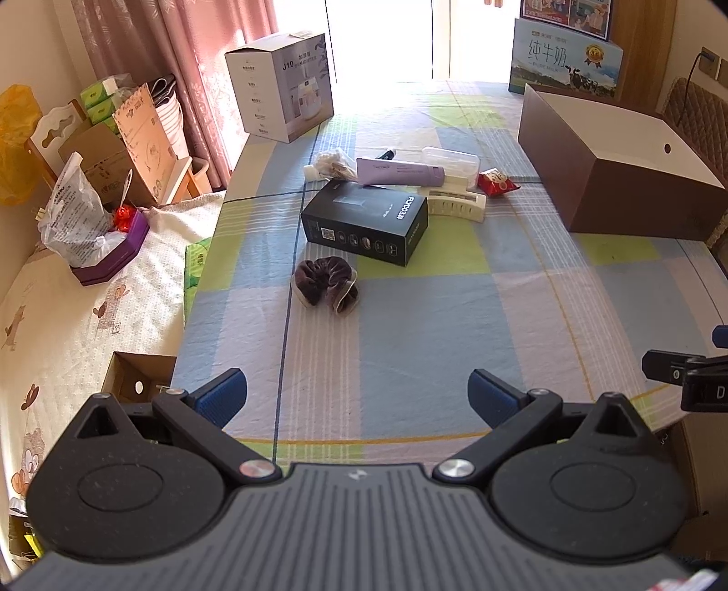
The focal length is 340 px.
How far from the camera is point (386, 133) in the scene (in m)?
0.522

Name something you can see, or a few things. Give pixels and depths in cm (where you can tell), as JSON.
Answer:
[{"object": "tube", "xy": [398, 172], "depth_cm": 37.6}, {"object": "scrunchie", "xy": [326, 283], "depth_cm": 30.9}, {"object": "window", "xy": [382, 41]}]

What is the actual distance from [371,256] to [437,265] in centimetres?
6.9

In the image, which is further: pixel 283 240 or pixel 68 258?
pixel 68 258

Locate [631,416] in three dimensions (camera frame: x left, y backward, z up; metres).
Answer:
(-0.076, -0.066, -0.035)

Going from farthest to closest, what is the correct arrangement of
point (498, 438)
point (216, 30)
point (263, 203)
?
1. point (216, 30)
2. point (263, 203)
3. point (498, 438)

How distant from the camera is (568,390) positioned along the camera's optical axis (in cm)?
24.4

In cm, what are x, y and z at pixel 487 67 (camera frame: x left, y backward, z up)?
(-68.0, -140.5, 116.4)

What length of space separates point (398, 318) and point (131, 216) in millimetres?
884

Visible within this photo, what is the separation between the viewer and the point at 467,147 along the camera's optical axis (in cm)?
48.3

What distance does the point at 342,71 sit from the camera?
146.1cm

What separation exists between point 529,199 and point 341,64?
1468mm

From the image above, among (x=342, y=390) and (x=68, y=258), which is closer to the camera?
(x=342, y=390)

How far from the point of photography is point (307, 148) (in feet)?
1.677

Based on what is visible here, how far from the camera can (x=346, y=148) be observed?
501 millimetres

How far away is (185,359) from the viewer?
29.6 centimetres

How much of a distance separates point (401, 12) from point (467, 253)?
155.5 centimetres

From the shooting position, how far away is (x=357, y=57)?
1.410 meters
